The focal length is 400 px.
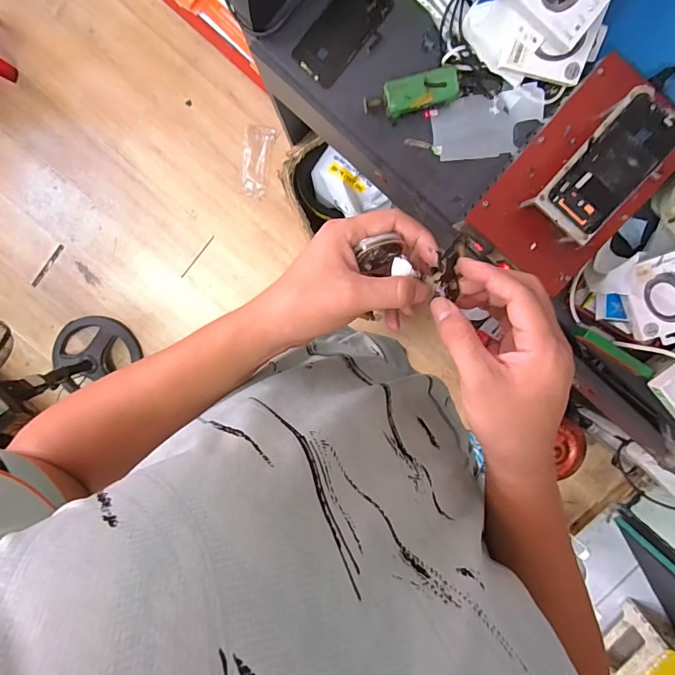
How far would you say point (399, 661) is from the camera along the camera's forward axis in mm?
167

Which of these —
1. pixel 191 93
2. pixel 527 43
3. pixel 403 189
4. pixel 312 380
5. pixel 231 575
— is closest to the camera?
pixel 231 575

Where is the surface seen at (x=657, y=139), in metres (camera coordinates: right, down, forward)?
(0.357, -0.222, 0.464)

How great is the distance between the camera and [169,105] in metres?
1.31

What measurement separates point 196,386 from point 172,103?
1.34 m

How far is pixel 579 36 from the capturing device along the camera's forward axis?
50.3cm

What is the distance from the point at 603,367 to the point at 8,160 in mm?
1787

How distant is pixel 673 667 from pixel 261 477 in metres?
1.92

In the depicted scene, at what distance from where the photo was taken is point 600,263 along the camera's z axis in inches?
23.70

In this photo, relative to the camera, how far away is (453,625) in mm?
190

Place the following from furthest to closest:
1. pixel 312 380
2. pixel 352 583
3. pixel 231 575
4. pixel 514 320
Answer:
pixel 312 380 → pixel 514 320 → pixel 352 583 → pixel 231 575

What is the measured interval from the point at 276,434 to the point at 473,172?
52.3cm

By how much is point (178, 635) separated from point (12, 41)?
1.85m

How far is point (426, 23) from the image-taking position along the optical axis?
57.0cm

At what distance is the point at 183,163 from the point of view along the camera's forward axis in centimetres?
134.2

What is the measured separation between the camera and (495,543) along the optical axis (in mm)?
336

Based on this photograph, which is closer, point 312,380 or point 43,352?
point 312,380

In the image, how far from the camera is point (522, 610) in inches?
8.62

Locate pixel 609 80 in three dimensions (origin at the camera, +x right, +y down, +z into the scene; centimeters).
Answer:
(32.7, -31.1, 49.9)

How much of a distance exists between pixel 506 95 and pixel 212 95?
3.501 feet

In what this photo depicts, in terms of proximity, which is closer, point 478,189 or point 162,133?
point 478,189

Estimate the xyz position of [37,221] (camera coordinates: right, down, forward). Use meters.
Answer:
(-1.030, -0.395, 1.359)

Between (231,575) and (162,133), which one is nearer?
(231,575)
